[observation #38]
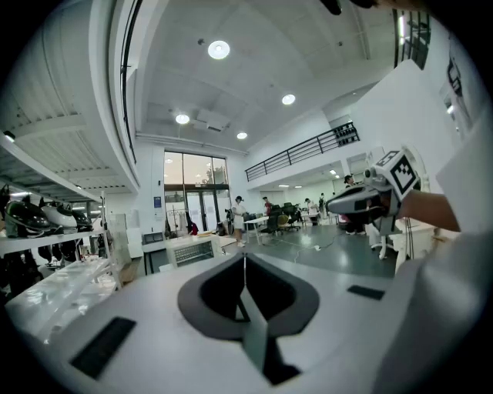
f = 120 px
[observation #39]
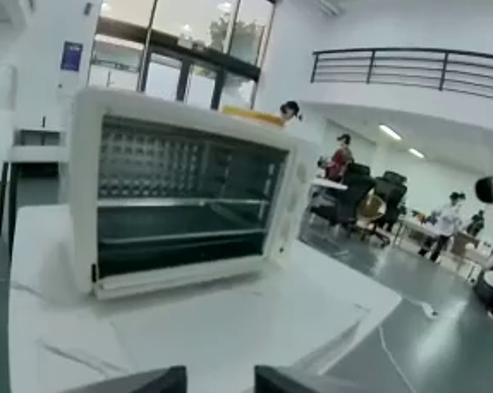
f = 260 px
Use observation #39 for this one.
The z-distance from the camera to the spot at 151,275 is 0.3 metres.
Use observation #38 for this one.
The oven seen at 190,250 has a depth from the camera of 1.0 metres.
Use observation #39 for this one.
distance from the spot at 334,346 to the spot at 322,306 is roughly 0.1 metres
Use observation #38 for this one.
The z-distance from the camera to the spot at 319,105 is 4.1 metres.
